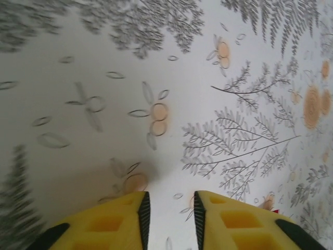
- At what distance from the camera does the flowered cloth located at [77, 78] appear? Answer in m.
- Around 0.079 m.
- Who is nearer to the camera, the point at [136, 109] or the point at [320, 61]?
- Should be the point at [136, 109].
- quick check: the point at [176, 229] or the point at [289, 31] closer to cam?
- The point at [176, 229] is closer.
